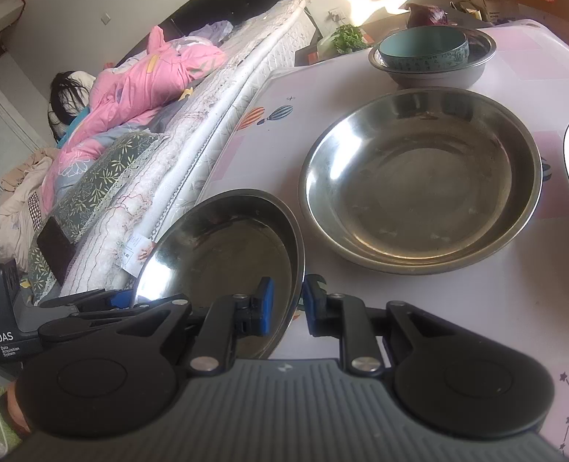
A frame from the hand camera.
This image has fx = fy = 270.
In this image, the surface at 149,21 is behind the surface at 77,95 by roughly 45.7 centimetres.
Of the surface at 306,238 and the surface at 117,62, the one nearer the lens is the surface at 306,238.
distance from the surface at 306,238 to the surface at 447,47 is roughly 30.4 centimetres
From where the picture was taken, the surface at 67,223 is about 44.1 centimetres away.
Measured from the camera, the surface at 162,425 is 3.7 centimetres away.
